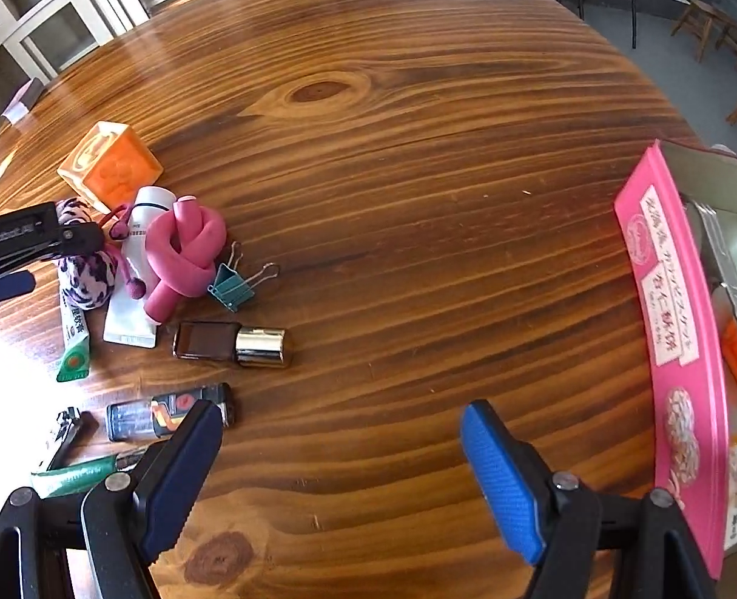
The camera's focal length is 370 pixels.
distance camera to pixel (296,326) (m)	0.185
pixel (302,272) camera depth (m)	0.197
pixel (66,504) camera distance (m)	0.057
